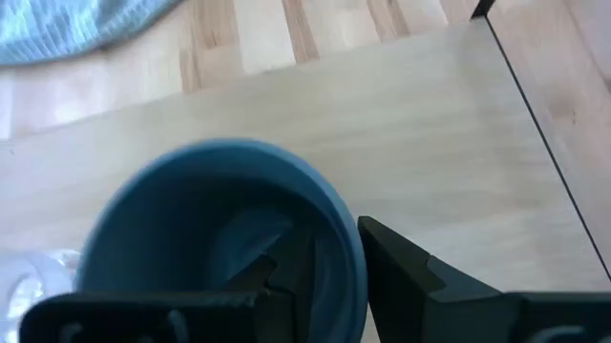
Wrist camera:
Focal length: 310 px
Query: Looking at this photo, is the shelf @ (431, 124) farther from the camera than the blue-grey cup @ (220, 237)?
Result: yes
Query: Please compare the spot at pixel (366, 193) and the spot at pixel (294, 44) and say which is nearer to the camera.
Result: the spot at pixel (366, 193)
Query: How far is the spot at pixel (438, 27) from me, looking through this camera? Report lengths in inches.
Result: around 10.0 inches
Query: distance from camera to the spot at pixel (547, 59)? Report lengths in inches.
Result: around 9.3 inches
